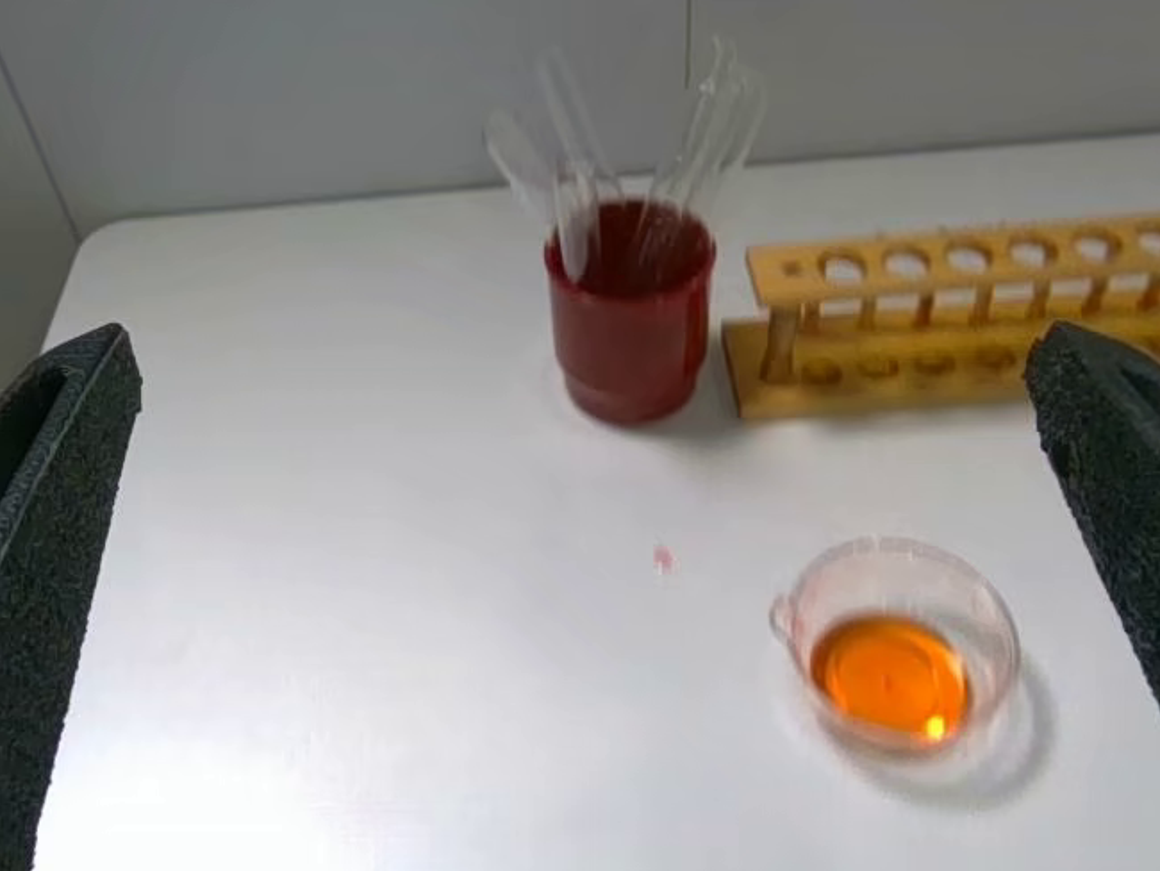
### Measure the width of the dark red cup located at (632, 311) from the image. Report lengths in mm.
roughly 74 millimetres

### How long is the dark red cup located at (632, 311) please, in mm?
roughly 111 millimetres

